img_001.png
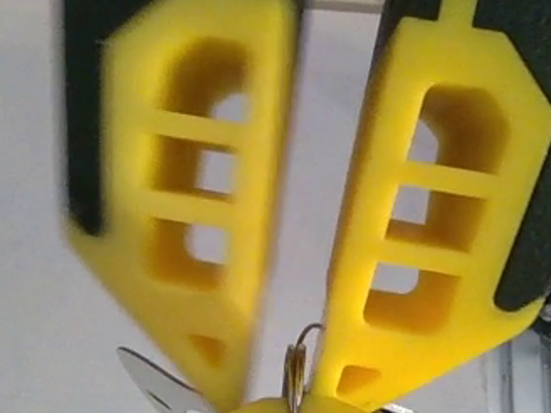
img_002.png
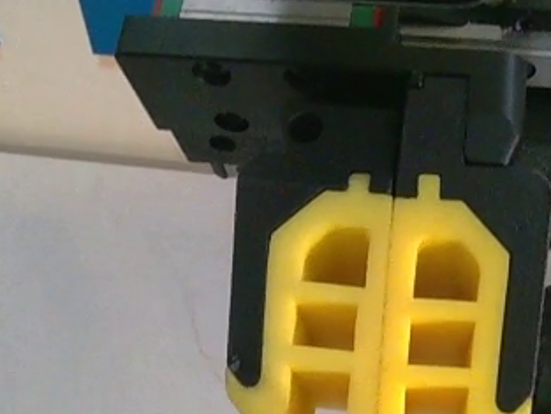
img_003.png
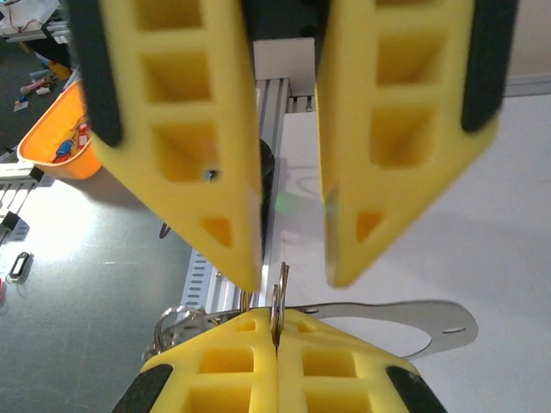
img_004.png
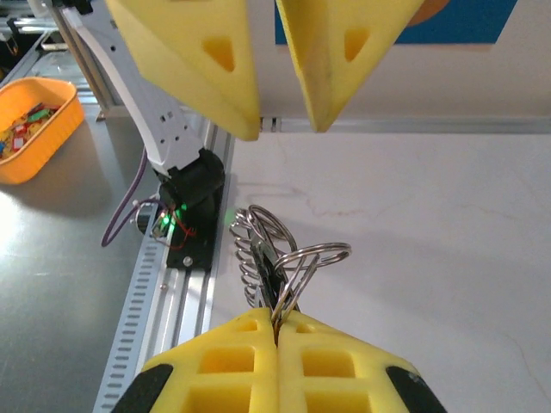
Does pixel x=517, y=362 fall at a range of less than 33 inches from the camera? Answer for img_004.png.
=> yep
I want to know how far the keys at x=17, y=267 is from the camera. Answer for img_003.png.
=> That's 22.9 inches.
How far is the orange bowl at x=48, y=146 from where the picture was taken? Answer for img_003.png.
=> 28.0 inches, roughly.
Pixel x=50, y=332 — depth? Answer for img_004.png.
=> 18.3 inches.
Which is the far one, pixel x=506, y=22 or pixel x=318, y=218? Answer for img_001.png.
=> pixel x=318, y=218
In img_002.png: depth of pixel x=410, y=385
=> Maybe 4.2 inches.
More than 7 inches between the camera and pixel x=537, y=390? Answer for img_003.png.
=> yep
